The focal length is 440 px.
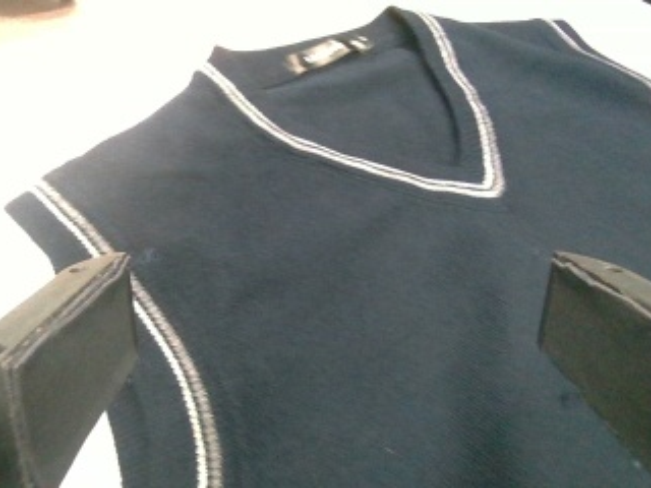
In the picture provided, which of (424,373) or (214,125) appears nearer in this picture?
(424,373)

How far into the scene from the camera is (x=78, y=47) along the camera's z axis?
276mm

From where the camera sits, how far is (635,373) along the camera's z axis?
0.247 ft

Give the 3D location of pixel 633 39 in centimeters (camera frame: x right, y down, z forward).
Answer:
(25.5, -17.0, 38.6)

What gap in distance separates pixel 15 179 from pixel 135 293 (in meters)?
0.09

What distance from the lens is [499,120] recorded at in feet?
0.94

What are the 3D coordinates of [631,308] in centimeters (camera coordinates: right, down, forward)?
(5.0, 1.0, 7.5)

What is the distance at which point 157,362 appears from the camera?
16.1 cm

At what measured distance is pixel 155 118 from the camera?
0.24 m

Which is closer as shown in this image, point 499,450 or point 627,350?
point 627,350

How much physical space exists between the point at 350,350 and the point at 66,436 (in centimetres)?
12.2

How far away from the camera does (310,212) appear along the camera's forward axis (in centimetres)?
21.8

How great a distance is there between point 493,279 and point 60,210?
0.20 metres

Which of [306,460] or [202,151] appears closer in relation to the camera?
[306,460]

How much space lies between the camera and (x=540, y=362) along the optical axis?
0.19 meters

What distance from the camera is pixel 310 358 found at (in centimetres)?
17.2

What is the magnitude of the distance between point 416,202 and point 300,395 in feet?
0.39
